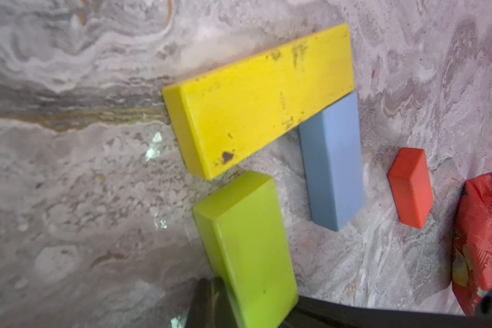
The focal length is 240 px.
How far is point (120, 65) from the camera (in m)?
0.071
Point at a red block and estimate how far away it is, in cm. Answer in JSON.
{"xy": [409, 175], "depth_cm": 17.4}
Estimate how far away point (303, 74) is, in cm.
9.5
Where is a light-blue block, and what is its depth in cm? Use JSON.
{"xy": [330, 133], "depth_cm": 10.9}
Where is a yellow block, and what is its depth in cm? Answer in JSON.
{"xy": [231, 109], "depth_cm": 7.7}
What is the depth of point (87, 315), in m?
0.074
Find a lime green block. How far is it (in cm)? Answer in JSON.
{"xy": [238, 219], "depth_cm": 8.4}
